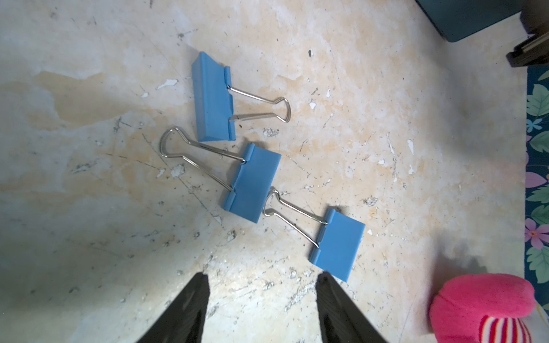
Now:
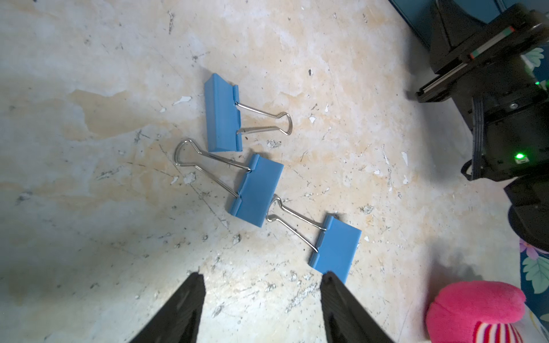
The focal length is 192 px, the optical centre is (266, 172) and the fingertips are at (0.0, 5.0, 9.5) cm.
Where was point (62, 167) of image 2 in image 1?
[30, 160]
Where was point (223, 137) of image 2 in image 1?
[213, 124]
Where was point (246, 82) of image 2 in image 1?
[239, 63]
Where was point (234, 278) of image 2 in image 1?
[229, 277]
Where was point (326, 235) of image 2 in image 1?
[327, 229]
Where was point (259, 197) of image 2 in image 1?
[255, 190]
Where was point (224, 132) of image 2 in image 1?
[215, 119]
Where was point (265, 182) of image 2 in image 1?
[261, 174]
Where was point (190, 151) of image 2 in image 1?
[178, 140]
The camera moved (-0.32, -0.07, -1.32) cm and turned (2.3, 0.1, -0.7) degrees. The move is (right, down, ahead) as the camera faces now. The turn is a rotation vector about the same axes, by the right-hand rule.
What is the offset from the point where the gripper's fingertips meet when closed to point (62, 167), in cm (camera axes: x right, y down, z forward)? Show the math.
Same point in image 1: (30, 160)
Lens distortion: small
With the camera's turn undone = (30, 160) rotated by (-2.3, -0.1, 0.7) degrees = (30, 165)
Parallax in x = 30 - 62 = -32 px
Pixels from centre = 30 - 266 = -236 px
Depth = (focal length * move right - pixels from centre * move ahead) / parallax = (192 * (-0.32) - (-236) * (-1.32)) / (-32) = (-61.44 - 311.52) / (-32) = -372.96 / (-32) = 11.7 cm
Right of the camera = (x - centre x) * depth / focal length = (62 - 266) * 11.7 / 192 = -12.4 cm
Down from the camera = (y - centre y) * depth / focal length = (167 - 172) * 11.7 / 192 = -0.3 cm
Offset = (right, down, depth) - fingertips = (-12.4, -0.3, 11.7) - (0.0, 5.0, 9.5) = (-12.4, -5.3, 2.2) cm
Between the fingers? no
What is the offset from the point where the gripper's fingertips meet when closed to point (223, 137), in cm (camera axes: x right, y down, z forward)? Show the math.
Same point in image 1: (213, 124)
Lens distortion: small
With the camera's turn undone = (213, 124) rotated by (-2.3, -0.1, 0.7) degrees = (214, 131)
Parallax in x = 214 - 223 = -9 px, too small to triangulate
Estimated depth: about 13.9 cm
Right of the camera = (x - centre x) * depth / focal length = (223 - 266) * 13.9 / 192 = -3.1 cm
Down from the camera = (y - centre y) * depth / focal length = (137 - 172) * 13.9 / 192 = -2.5 cm
Offset = (right, down, depth) - fingertips = (-3.1, -2.5, 13.9) - (0.0, 5.0, 9.5) = (-3.1, -7.5, 4.4) cm
Between the fingers? no
